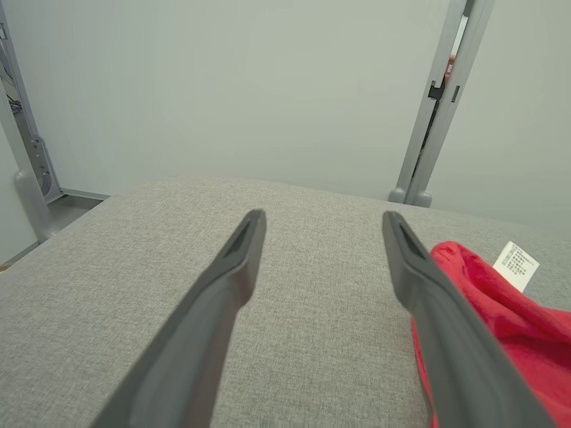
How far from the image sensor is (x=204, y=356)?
6.3 cm

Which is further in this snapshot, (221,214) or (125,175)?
(125,175)

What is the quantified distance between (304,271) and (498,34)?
0.621 meters

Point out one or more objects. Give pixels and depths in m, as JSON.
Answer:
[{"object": "grey metal post", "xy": [441, 119], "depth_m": 0.616}]

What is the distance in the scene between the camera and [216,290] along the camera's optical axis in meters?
0.073

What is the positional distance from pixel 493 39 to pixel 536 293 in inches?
20.77

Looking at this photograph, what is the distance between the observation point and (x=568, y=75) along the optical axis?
0.518 metres

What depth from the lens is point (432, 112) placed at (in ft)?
2.011

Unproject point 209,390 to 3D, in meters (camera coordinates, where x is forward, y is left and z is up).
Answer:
(0.066, 0.017, -0.039)

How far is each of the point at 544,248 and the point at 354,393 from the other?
317 millimetres

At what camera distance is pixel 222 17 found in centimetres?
59.2

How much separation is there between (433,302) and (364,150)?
2.160 feet

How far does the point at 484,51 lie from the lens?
0.530m

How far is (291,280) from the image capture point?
0.829 feet

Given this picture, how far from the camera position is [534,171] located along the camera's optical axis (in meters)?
0.631

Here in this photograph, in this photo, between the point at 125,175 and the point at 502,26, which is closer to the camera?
the point at 502,26

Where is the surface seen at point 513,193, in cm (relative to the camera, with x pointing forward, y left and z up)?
(66.8, -57.0, 5.1)
